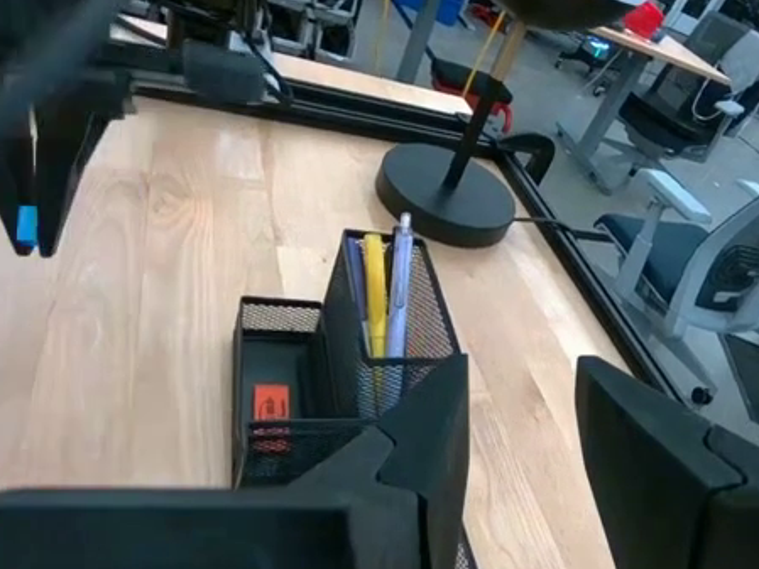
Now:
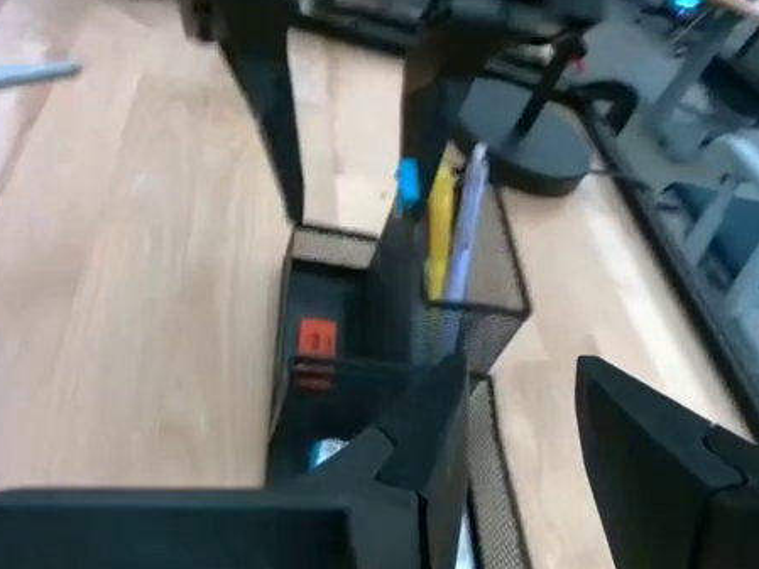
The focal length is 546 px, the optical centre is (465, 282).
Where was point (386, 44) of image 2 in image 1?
[316, 119]
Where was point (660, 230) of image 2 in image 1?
[585, 266]
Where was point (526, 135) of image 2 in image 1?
[453, 192]
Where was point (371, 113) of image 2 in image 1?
[306, 184]
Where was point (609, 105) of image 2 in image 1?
[528, 156]
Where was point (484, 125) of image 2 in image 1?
[412, 187]
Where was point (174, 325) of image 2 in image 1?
[133, 404]
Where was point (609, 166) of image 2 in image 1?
[532, 212]
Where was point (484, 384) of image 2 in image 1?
hidden
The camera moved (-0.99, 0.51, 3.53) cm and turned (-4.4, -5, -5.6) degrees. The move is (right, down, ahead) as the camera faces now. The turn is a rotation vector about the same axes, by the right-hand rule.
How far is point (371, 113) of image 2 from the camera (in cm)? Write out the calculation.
Match in image 1: (306, 184)
Lens distortion: small
With the camera's turn undone = (306, 184) rotated by (4.4, 5, 5.6) degrees = (366, 130)
Shift in y = 130 - 113 = 17 px
Pixels from centre = 130 - 282 = -152 px
Depth = (focal length * move down - pixels from centre * move ahead) / shift = (546 * 0.51 - (-152) * 3.53) / 17 = (278.46 - (-536.56)) / 17 = 815.02 / 17 = 47.9 cm
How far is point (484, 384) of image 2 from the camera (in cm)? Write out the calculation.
Match in image 1: hidden, so can't triangulate
Depth ~ 28.0 cm
